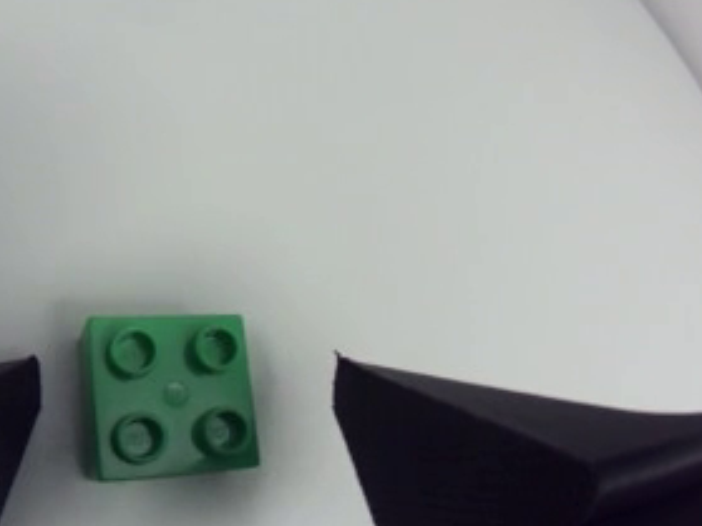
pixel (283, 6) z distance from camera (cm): 18
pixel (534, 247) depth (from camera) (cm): 21
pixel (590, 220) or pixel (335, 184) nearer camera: pixel (335, 184)
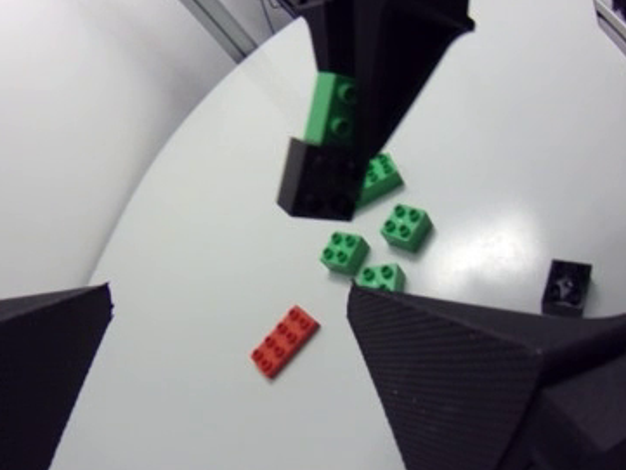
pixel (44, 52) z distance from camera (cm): 64
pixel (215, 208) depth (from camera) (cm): 55
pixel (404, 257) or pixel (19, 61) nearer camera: pixel (404, 257)
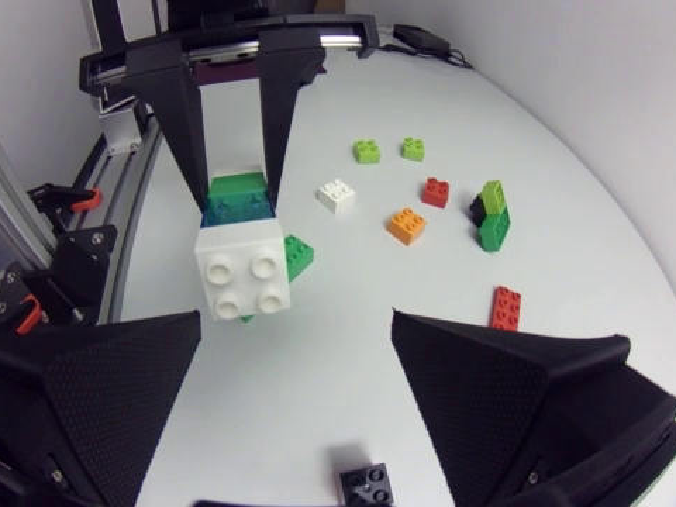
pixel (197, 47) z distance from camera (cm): 12
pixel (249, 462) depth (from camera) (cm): 20
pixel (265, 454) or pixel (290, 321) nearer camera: pixel (265, 454)
